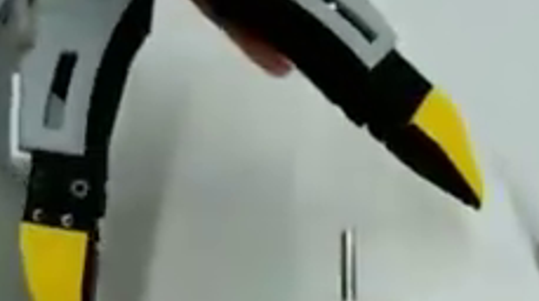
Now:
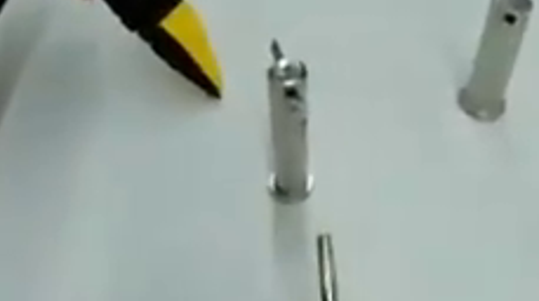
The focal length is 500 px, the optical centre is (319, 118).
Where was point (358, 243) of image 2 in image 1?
out of view
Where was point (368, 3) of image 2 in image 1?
out of view
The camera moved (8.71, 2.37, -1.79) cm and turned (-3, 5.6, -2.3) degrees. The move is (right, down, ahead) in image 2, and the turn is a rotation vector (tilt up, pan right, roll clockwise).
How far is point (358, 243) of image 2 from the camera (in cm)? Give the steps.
Same point in image 1: out of view, so can't triangulate
Estimated depth ≈ 19.2 cm
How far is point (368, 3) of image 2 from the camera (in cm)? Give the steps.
Same point in image 1: out of view, so can't triangulate
Estimated depth ≈ 31.9 cm
